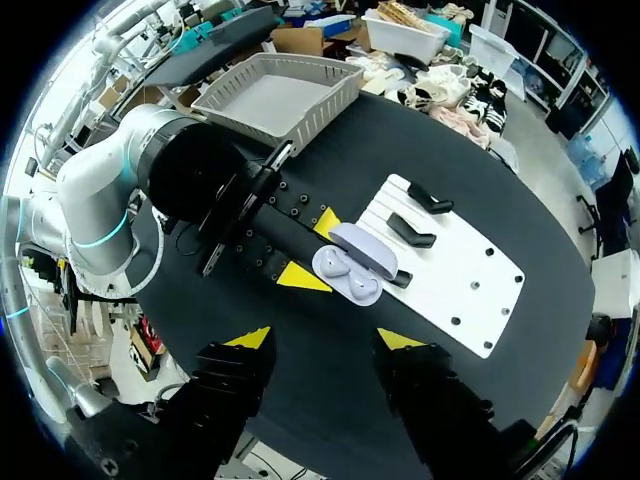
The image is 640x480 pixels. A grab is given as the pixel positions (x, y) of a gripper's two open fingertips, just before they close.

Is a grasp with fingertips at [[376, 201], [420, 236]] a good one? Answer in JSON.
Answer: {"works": false, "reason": "finger_hits_object"}

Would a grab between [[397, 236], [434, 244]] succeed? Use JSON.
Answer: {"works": false, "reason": "slips"}

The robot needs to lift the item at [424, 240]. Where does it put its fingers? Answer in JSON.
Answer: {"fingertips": [[399, 247], [414, 223]]}

